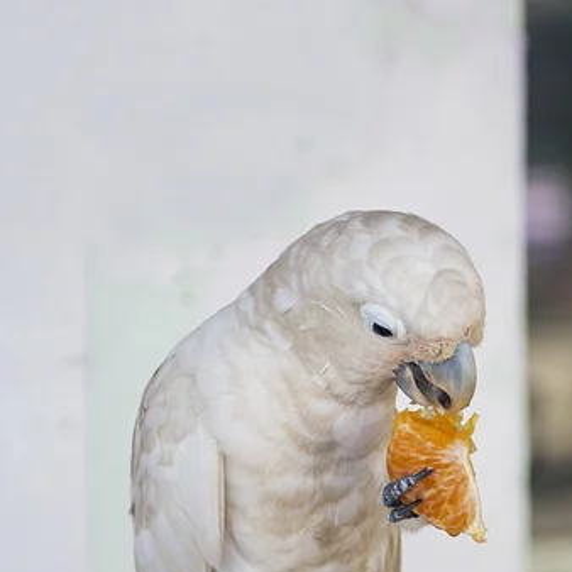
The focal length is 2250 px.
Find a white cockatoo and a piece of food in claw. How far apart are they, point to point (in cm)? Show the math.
White cockatoo: pixel (295, 517), depth ≈ 92.2 cm
Piece of food in claw: pixel (445, 464), depth ≈ 84.8 cm
Offset in the image plane ≈ 6.1 cm
Depth offset = 92.2 − 84.8 = 7.4 cm
Distance = √(offset in the image plane² + depth offset²) = √(6.1² + 7.4²) = 9.6 cm
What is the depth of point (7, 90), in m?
0.98
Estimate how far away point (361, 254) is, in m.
0.84
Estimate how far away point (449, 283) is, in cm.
81.2
